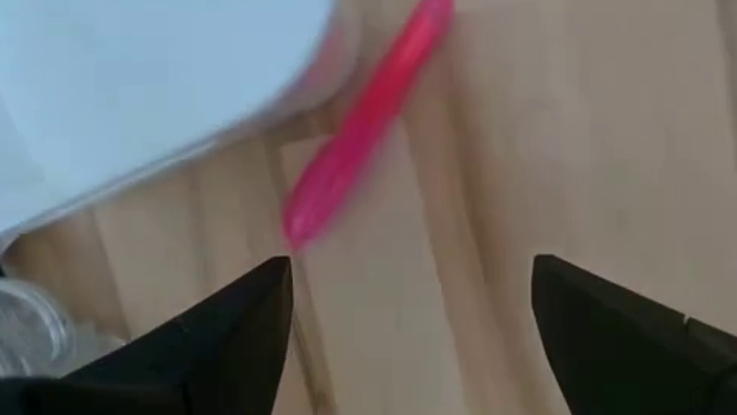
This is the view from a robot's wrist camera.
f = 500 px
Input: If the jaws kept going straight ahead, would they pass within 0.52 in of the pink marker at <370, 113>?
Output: No.
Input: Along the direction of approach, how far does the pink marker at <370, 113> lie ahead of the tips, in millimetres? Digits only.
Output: 57
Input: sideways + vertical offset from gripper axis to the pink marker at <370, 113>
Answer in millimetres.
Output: left 10, then up 26
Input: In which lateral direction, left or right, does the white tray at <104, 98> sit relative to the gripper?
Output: left
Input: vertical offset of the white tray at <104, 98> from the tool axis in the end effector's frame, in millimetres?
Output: up 29
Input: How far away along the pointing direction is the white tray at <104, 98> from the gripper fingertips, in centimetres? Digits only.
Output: 7
